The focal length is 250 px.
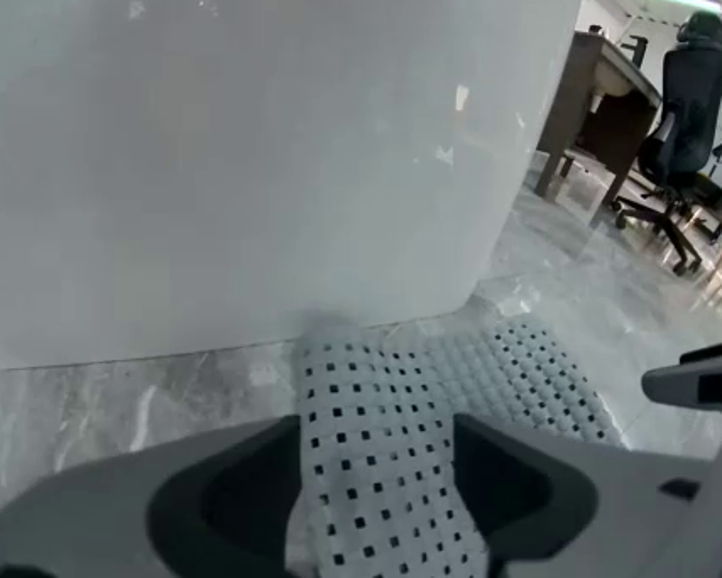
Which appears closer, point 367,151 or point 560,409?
point 367,151

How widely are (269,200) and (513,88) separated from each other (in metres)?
0.278

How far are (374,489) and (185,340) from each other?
319mm

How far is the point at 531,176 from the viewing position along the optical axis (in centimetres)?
118.9

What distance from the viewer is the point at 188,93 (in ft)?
0.496

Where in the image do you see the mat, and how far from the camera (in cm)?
(376, 453), 25.9 cm

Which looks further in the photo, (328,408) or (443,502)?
(328,408)

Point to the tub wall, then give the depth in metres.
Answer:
(217, 114), 0.170 metres

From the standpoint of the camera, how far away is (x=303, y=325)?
36.9cm

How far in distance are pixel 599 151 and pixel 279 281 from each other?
190.7cm

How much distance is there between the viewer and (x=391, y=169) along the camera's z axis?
0.804 feet

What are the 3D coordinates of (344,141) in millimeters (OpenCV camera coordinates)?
(-17, -135, 214)

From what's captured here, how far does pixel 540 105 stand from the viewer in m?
0.221

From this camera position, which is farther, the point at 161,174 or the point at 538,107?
the point at 538,107

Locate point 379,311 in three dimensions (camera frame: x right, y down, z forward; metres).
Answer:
(0.028, 0.035, 0.390)

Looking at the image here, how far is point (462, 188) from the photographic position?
0.278m

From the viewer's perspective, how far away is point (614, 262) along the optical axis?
2.076ft

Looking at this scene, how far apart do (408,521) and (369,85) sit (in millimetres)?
416

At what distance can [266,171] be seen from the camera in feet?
0.708
